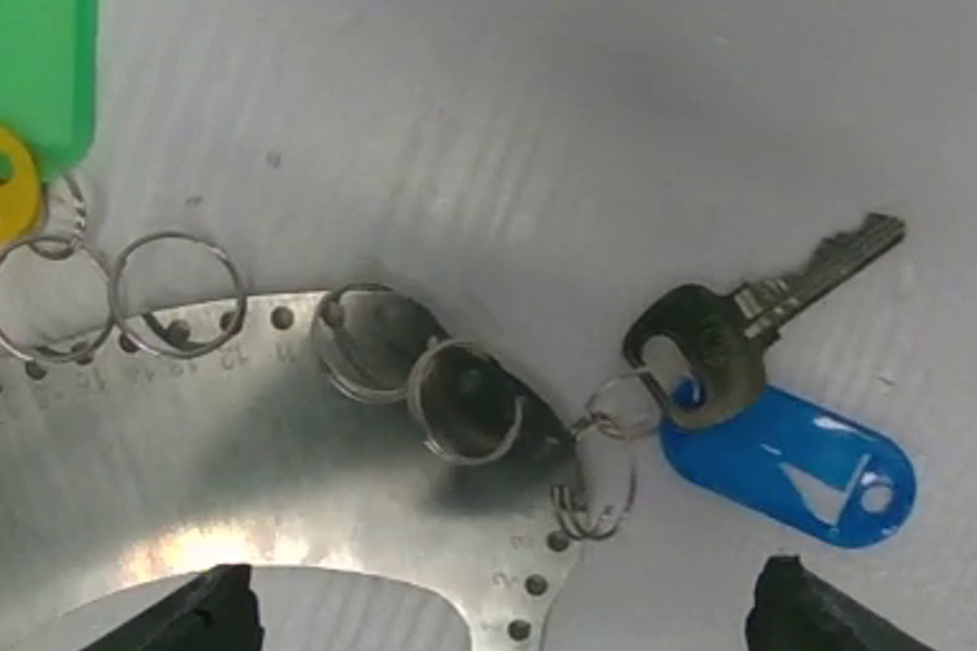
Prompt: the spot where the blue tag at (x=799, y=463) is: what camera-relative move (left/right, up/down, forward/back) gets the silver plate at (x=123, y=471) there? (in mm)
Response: right by 128 millimeters, then up by 2 millimeters, then back by 13 millimeters

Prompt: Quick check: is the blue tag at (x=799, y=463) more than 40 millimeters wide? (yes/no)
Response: no

